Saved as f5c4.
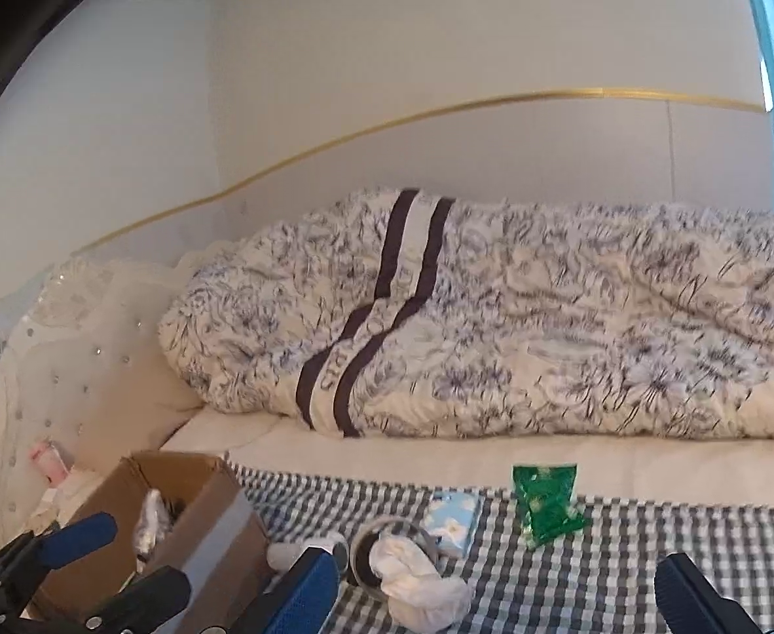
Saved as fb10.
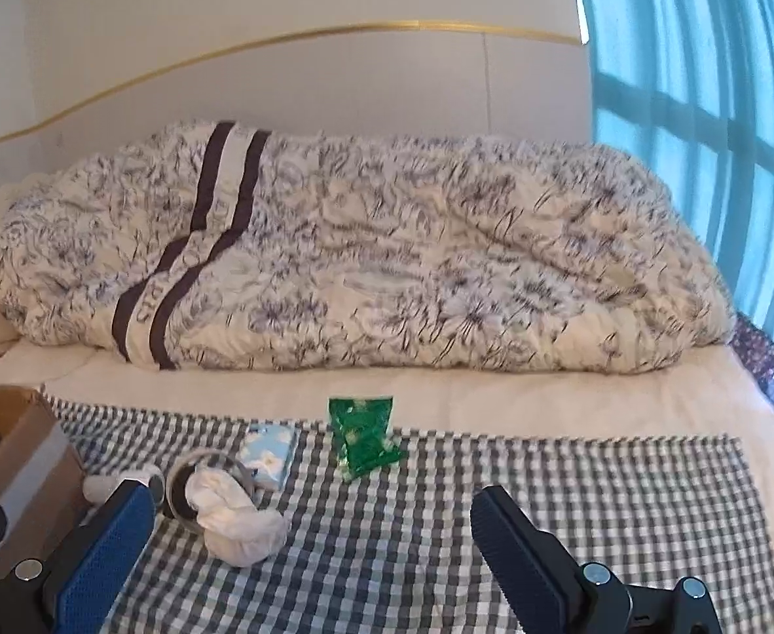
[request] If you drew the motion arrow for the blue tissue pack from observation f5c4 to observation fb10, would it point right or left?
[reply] left
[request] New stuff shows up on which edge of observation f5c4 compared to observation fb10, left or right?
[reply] left
